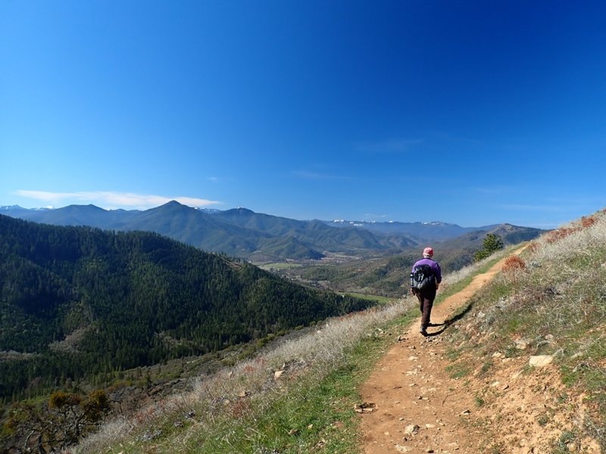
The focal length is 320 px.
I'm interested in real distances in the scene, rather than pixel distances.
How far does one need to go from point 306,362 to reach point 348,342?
5.94 ft

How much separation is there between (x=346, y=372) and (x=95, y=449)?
406 inches

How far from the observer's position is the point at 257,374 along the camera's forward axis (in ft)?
41.8

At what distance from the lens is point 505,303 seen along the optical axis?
9039mm

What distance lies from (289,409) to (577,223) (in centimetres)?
2213

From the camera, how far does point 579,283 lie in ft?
25.0

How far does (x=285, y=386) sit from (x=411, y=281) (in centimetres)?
559

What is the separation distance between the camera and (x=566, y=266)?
342 inches

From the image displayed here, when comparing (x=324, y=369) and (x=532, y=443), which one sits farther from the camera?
(x=324, y=369)

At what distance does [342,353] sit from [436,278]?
412cm

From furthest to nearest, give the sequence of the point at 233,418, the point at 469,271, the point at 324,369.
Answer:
the point at 469,271
the point at 324,369
the point at 233,418

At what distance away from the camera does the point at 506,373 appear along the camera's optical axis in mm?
6207

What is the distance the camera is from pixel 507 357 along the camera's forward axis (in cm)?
670

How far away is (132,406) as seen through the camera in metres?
22.9

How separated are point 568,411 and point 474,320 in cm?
566

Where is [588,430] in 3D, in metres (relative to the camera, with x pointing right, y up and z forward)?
(3.39, -2.41, 3.84)

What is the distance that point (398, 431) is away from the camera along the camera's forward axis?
18.6 ft

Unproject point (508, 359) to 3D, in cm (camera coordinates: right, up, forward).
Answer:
(418, -270, 659)

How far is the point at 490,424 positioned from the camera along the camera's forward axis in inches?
201

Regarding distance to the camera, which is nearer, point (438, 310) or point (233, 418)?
point (233, 418)

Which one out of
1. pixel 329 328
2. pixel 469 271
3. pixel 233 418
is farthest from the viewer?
pixel 469 271

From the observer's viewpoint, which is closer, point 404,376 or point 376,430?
point 376,430

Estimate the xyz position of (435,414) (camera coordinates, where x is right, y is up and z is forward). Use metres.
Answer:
(2.47, -3.48, 6.02)
